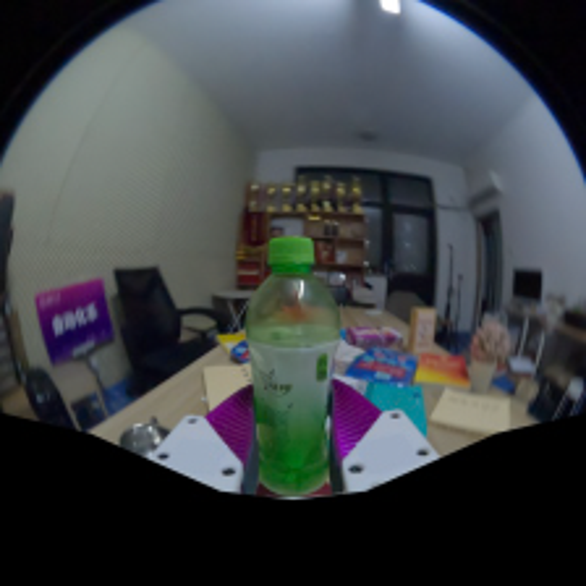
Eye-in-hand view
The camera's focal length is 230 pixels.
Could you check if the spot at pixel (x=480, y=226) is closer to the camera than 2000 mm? no
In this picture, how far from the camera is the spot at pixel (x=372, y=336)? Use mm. It's 754 mm away.
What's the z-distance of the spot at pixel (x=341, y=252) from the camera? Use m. Somewhere near 3.084 m.
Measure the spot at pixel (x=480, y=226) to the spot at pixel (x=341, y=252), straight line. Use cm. My estimate is 256.9 cm.
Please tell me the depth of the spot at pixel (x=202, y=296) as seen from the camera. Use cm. Maybe 242.0 cm.
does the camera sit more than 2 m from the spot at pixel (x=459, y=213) yes
